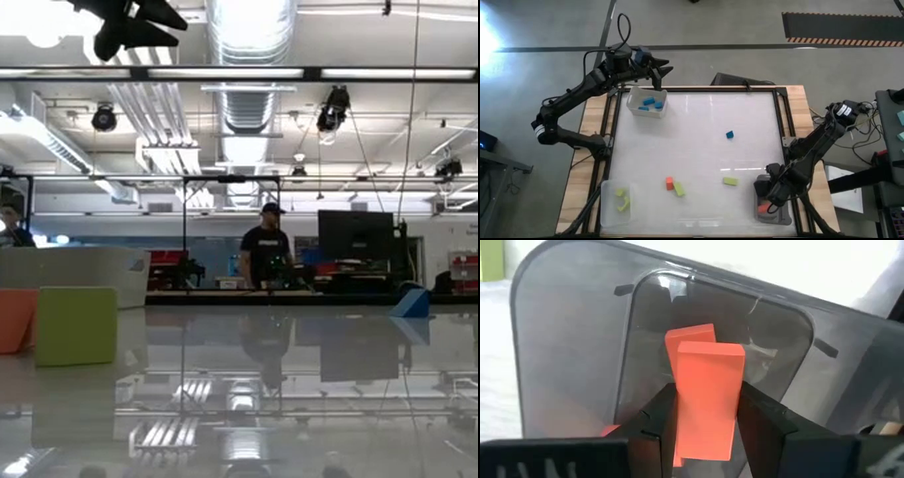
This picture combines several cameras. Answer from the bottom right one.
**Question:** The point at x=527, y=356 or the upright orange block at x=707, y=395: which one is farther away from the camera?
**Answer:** The point at x=527, y=356

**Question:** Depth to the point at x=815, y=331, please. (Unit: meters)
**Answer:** About 0.139 meters

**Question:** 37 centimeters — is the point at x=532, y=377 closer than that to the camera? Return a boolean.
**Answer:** True

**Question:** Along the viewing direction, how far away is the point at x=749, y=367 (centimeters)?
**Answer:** About 15.3 centimeters

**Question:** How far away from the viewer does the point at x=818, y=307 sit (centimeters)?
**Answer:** About 13.2 centimeters

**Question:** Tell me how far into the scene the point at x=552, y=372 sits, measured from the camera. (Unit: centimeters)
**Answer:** About 17.1 centimeters

